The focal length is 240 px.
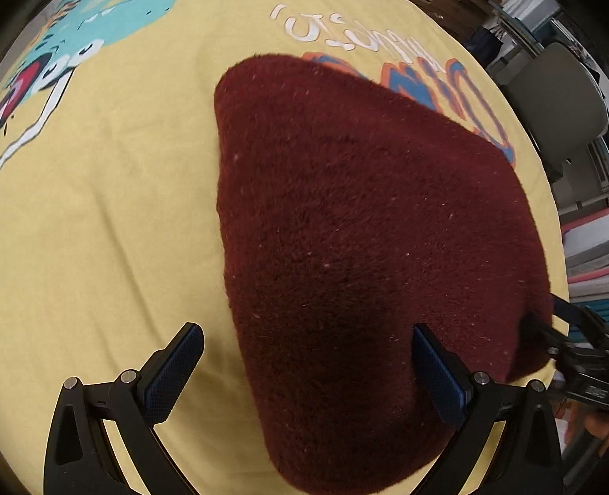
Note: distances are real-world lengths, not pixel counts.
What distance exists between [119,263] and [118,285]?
14 mm

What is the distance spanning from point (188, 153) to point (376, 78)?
7.98 inches

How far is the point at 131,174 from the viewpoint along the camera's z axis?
136 millimetres

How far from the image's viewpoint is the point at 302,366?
92mm

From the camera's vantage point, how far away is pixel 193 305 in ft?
0.43

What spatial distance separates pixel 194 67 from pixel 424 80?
269mm

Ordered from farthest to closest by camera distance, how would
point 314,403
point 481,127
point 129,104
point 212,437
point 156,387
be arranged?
1. point 481,127
2. point 129,104
3. point 212,437
4. point 314,403
5. point 156,387

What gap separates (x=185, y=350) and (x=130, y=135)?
0.17 m

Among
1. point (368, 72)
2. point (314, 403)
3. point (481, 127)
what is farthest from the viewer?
point (481, 127)

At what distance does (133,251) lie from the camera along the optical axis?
5.07 inches

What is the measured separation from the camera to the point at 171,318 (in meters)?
0.13

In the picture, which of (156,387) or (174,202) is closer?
(156,387)

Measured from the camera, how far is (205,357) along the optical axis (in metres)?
0.13

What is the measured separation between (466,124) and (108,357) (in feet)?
1.39

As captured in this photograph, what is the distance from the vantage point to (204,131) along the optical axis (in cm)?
15.3

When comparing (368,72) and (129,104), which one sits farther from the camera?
(368,72)

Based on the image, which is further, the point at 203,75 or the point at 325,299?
the point at 203,75

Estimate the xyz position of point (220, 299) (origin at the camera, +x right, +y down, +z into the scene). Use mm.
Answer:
(-50, 30, 136)

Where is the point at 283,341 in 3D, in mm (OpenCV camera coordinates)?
(-8, 38, 94)

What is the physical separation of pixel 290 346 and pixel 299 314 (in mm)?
14

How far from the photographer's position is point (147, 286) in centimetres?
12.7

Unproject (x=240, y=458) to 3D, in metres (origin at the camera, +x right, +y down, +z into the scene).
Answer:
(-0.044, 0.145, 0.115)

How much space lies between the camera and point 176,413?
113mm
